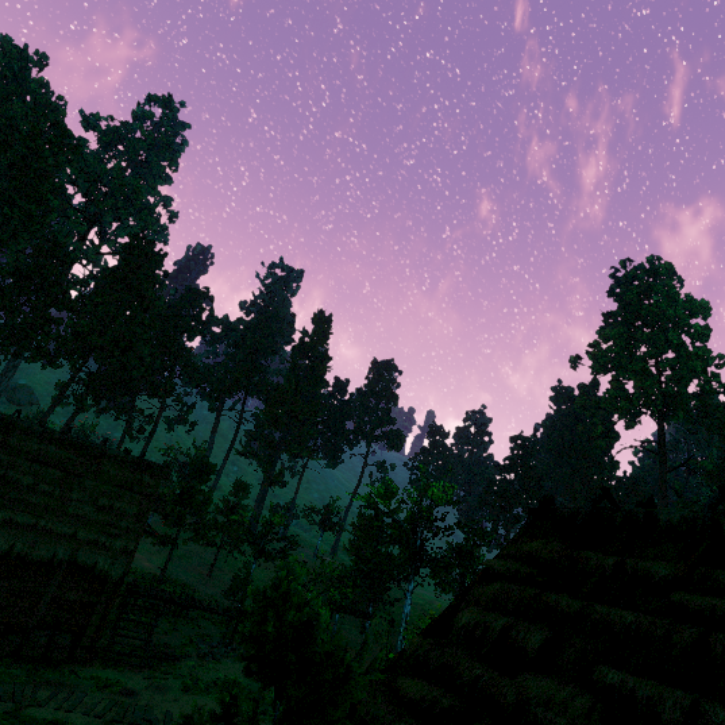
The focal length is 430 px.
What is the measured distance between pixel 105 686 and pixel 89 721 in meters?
2.54

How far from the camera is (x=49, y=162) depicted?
142 ft

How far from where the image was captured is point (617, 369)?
58450 mm

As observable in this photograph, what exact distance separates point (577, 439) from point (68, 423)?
63.7m

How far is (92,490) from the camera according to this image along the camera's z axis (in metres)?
19.8

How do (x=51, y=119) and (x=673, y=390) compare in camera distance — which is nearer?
(x=51, y=119)

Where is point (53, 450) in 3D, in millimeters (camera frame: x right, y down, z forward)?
(-14473, 4094, 20243)

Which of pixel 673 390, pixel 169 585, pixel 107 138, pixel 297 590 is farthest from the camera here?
pixel 107 138

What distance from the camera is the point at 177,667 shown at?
59.9 ft

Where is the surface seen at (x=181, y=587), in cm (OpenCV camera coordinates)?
(-1277, 1587, 3081)

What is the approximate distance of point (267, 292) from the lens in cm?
7044

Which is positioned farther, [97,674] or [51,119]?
[51,119]

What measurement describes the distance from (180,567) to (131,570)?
323 inches

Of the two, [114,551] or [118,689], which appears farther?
[114,551]

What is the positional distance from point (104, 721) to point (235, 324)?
60.6m

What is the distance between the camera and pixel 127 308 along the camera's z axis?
44794 millimetres

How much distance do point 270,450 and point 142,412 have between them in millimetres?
18901

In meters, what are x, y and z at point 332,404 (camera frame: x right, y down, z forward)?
(-4.46, 6.18, 64.29)

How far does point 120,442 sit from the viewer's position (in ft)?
156

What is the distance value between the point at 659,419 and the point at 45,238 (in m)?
72.7

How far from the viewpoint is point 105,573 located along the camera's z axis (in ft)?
57.3

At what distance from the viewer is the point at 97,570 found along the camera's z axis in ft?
57.0

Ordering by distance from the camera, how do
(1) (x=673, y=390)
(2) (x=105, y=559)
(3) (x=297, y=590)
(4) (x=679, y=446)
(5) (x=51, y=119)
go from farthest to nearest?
(4) (x=679, y=446) > (1) (x=673, y=390) > (5) (x=51, y=119) > (2) (x=105, y=559) > (3) (x=297, y=590)
